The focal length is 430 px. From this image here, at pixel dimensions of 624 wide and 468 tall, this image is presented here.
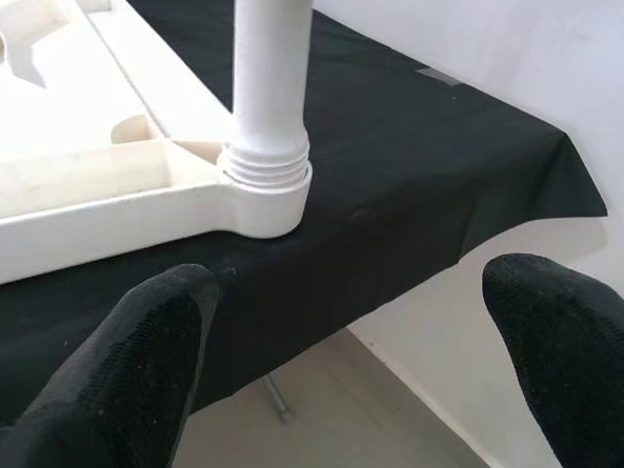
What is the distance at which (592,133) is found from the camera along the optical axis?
0.523 meters

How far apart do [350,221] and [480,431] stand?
700 millimetres

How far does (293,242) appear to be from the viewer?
298 mm

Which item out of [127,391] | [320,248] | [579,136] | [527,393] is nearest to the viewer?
[127,391]

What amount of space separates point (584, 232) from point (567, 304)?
1.942 ft

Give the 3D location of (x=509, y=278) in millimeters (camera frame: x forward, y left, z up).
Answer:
(91, -42, -9)

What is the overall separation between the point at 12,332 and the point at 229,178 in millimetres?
138

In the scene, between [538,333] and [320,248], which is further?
[320,248]

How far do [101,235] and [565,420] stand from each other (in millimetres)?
239

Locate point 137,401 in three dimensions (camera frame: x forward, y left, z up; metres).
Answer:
(0.065, 0.026, -0.025)

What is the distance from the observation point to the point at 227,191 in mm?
262

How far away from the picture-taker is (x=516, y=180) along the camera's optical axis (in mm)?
497

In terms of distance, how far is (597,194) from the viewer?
20.52 inches

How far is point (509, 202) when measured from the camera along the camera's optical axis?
51.0 centimetres

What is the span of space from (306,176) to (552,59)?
43.7 cm

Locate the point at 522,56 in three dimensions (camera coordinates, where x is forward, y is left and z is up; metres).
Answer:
(0.558, -0.280, 0.236)

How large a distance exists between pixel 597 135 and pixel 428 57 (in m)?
0.273

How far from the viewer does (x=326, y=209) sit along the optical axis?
0.331 meters

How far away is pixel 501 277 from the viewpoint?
94 mm

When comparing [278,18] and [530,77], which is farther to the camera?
[530,77]

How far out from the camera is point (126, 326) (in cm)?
7.1

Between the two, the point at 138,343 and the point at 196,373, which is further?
the point at 196,373

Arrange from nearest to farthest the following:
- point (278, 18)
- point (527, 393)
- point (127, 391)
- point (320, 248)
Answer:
point (127, 391), point (527, 393), point (278, 18), point (320, 248)
